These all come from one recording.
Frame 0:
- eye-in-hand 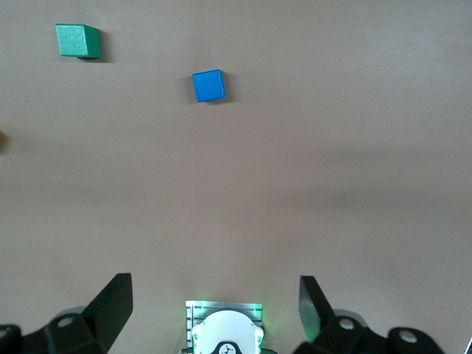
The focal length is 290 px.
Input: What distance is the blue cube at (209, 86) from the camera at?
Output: The blue cube at (209, 86) appears at a camera distance of 50.8 centimetres.
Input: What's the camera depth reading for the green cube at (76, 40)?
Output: Looking through the camera, the green cube at (76, 40) is about 47.7 centimetres away.
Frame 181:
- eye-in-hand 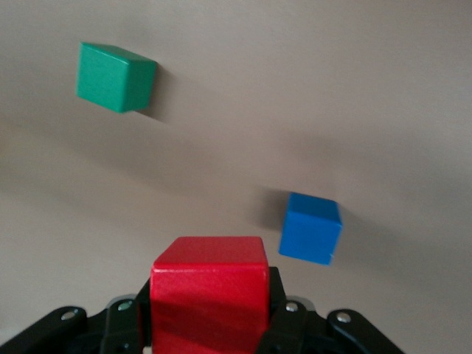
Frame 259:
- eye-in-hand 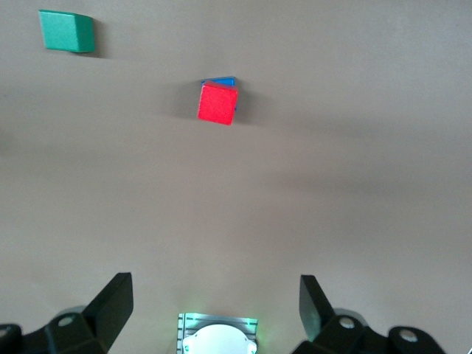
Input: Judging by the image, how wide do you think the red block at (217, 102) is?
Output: A gripper closing on the red block at (217, 102) needs an opening of about 5.1 centimetres.
